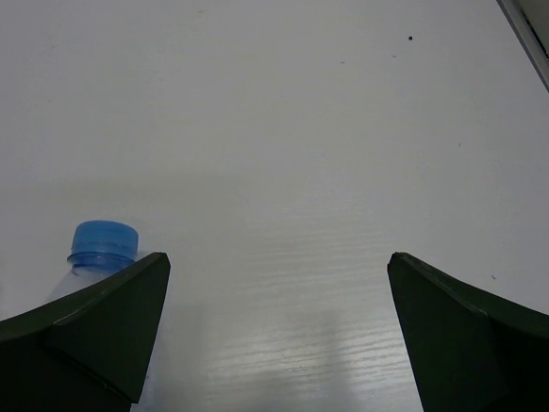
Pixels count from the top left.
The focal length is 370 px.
<question>Out of the surface at column 158, row 276 and the raised edge strip at column 542, row 55, which is closer in?</question>
<answer>the surface at column 158, row 276</answer>
<question>Check whether the distance from the camera to the surface at column 149, row 46 exceeds 46 cm. Answer yes or no.</question>
<answer>no</answer>
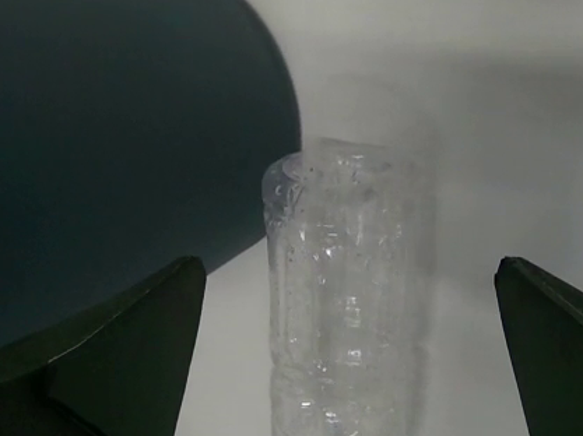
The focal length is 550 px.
<question>Out of the surface at column 165, row 214 and the surface at column 537, row 361, which is closer in?</question>
<answer>the surface at column 537, row 361</answer>
<question>Check whether the distance from the camera to the surface at column 565, row 386 exceeds 20 cm. Answer yes or no.</question>
<answer>no</answer>
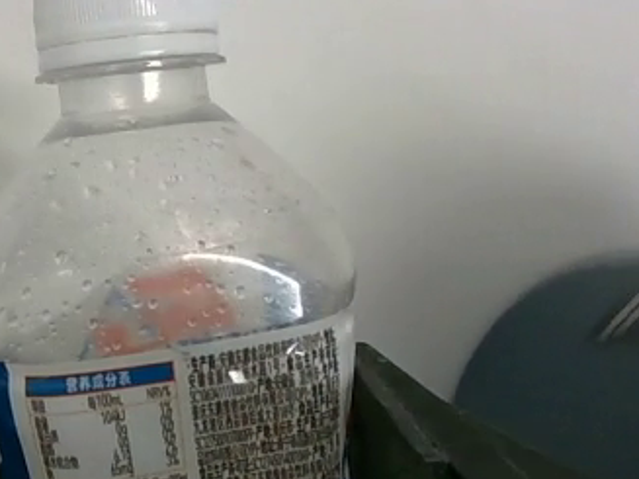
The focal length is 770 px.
<question>Out of the white-capped bottle at column 169, row 225 and the surface at column 514, row 462, which is closer in?</question>
<answer>the surface at column 514, row 462</answer>
<question>Check whether the distance from the camera to the surface at column 573, row 390 exceeds 44 cm. Answer yes or no.</question>
<answer>no</answer>
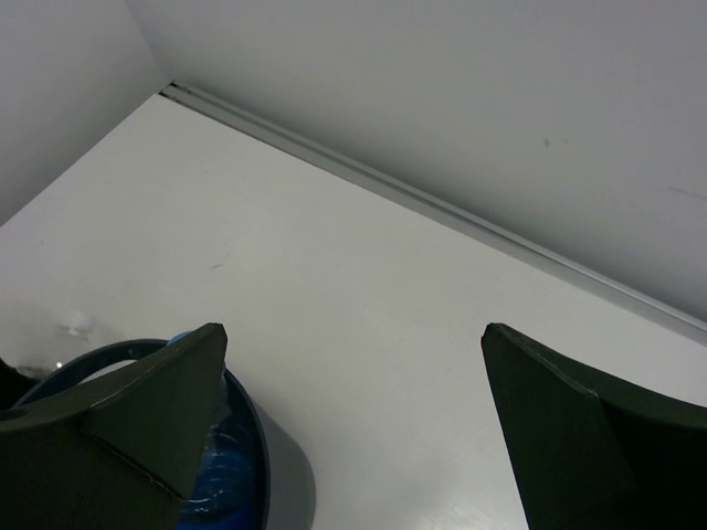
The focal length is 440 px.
<question>Out of the surface at column 33, row 463 and the worktop at column 333, row 244, which is closer in?</question>
<answer>the surface at column 33, row 463</answer>
<question>Check whether the distance from the camera to the surface at column 619, row 389 exceeds 11 cm. Answer yes or no.</question>
<answer>no</answer>
